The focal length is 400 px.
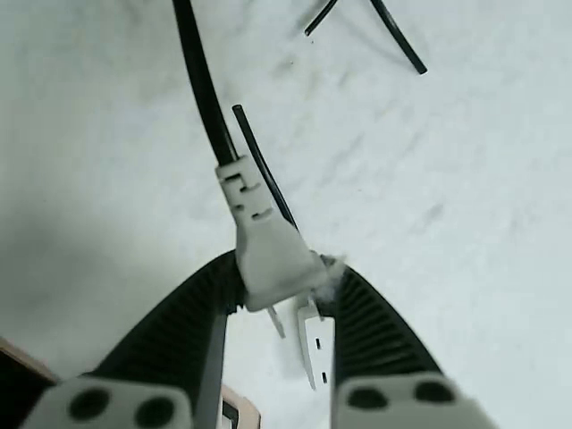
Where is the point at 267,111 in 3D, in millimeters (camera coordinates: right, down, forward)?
(-16, -61, 239)

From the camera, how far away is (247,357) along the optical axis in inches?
10.04

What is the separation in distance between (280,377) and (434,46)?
0.753ft

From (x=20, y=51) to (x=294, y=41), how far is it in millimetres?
150

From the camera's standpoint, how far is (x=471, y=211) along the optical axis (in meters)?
0.266

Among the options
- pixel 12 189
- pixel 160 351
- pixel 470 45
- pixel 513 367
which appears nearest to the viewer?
pixel 160 351

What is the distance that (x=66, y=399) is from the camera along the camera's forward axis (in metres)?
0.072

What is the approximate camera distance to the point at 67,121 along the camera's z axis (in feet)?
0.735

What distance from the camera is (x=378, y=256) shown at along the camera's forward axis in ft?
0.854

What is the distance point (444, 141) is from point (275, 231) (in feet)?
0.596

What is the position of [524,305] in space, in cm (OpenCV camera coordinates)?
(15.9, 6.3, 28.0)

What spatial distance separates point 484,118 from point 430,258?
9.6 cm

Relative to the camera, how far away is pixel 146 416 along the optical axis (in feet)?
0.229

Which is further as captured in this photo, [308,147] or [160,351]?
[308,147]

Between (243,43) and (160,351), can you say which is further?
(243,43)

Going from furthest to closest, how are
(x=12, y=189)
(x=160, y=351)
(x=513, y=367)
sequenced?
(x=513, y=367), (x=12, y=189), (x=160, y=351)

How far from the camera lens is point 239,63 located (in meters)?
0.233

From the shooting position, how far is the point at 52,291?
0.764 ft

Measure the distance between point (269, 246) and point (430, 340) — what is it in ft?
0.654

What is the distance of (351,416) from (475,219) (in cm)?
22.6

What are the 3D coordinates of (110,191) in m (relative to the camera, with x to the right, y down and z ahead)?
(-0.105, -0.013, 0.231)

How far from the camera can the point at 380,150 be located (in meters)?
0.252
